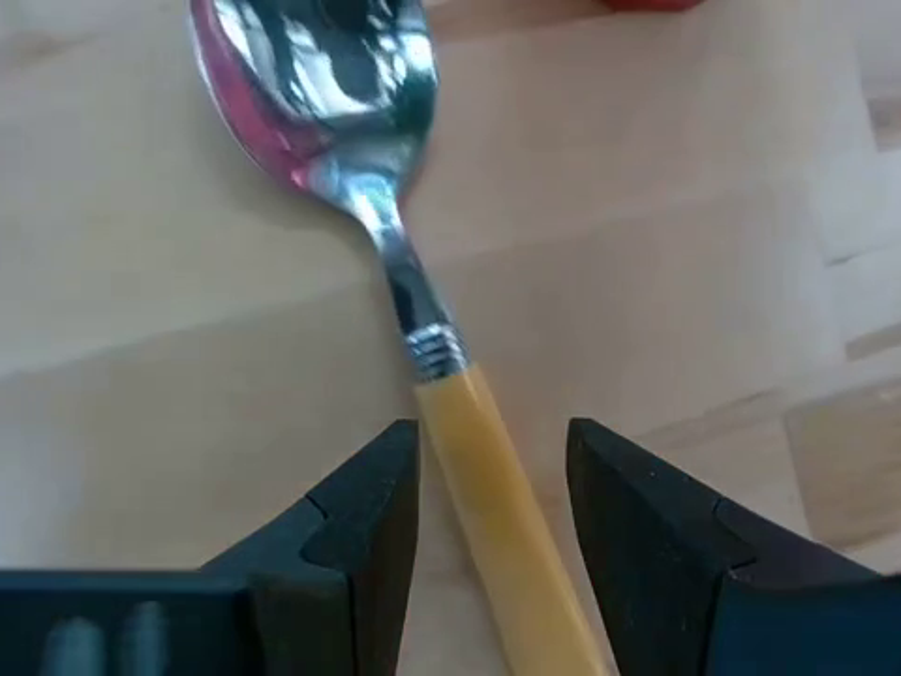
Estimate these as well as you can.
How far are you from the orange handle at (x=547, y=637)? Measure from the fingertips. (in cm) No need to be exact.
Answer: 4
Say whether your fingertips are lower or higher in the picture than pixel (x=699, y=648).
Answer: higher
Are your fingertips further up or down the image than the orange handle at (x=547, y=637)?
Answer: up
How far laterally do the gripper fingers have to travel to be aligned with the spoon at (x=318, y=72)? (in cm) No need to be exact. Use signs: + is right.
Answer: -3
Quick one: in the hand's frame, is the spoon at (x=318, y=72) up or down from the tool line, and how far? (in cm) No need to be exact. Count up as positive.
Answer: 6
